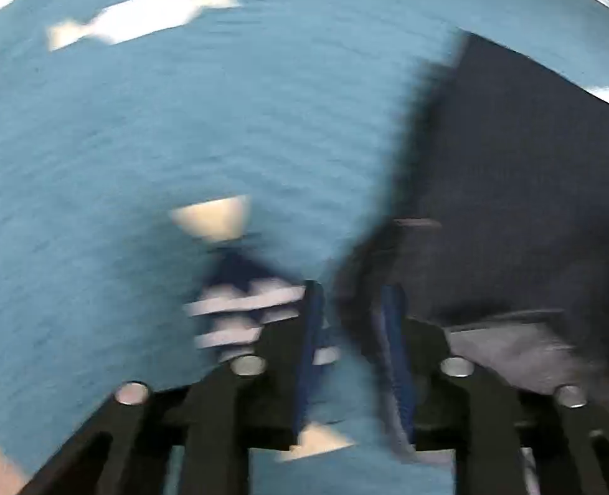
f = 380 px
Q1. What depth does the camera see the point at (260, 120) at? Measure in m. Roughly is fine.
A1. About 0.25 meters.

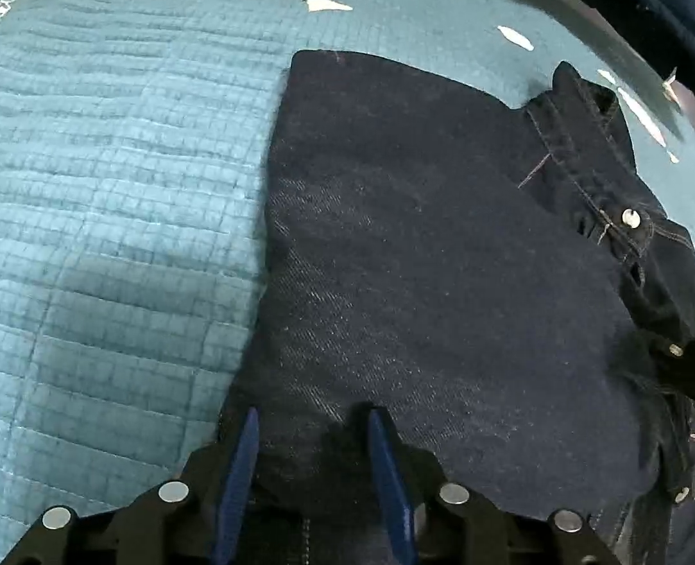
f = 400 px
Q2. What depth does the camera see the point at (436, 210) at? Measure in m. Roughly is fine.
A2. About 0.17 meters.

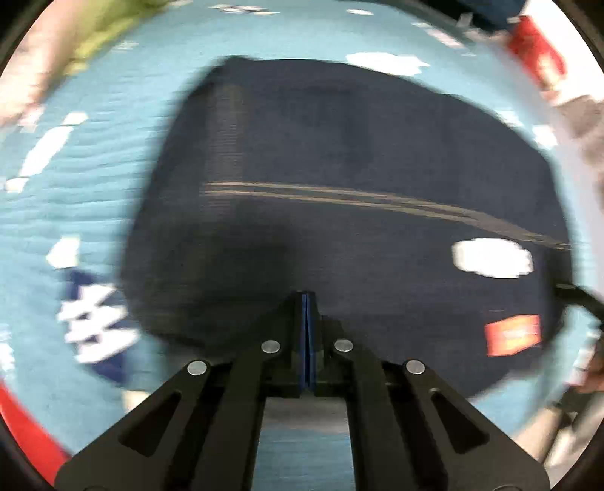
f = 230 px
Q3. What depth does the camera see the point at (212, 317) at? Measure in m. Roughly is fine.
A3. About 0.13 meters.

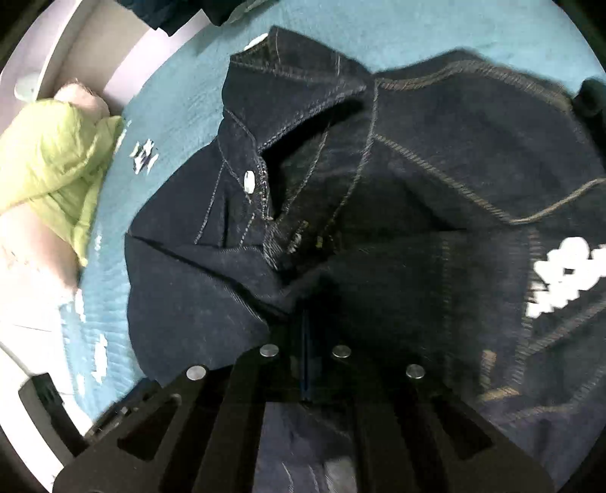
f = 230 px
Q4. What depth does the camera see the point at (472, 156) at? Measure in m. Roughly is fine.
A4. About 0.10 meters.

